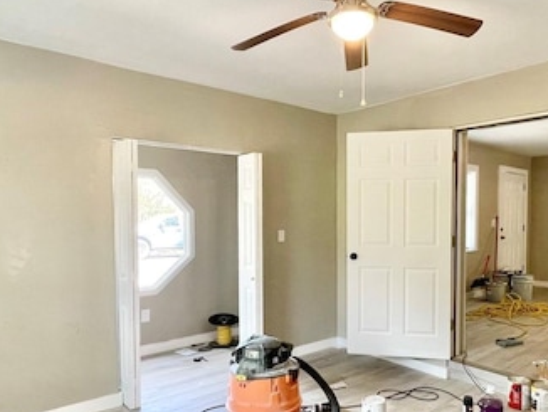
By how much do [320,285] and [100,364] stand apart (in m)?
2.12

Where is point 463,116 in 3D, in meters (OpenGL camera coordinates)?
(1.61, 0.75, -3.47)

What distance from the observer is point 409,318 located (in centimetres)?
370

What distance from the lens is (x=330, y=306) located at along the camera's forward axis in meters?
4.54

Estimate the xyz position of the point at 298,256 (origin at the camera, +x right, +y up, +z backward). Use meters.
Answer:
(0.29, -0.52, -4.35)

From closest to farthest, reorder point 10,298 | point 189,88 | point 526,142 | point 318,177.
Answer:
1. point 10,298
2. point 189,88
3. point 318,177
4. point 526,142

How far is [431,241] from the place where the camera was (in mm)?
3619

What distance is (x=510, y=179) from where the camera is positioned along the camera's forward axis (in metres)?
6.92

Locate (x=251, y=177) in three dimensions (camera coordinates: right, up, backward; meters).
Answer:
(-0.15, 0.23, -3.81)

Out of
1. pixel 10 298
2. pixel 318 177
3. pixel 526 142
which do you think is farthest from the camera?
pixel 526 142

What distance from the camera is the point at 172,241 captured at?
4.98 metres

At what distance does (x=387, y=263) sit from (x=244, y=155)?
1604 millimetres

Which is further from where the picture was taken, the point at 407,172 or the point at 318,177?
the point at 318,177

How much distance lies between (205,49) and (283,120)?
138cm

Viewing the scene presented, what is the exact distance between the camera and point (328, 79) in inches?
138

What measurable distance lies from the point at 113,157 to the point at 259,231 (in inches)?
48.6

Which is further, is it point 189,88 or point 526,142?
point 526,142

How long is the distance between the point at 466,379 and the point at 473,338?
107cm

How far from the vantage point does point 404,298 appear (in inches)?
147

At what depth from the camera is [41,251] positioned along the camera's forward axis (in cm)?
313

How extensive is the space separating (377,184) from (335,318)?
63.0 inches

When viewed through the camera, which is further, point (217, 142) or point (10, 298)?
point (217, 142)

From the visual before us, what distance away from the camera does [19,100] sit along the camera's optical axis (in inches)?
122
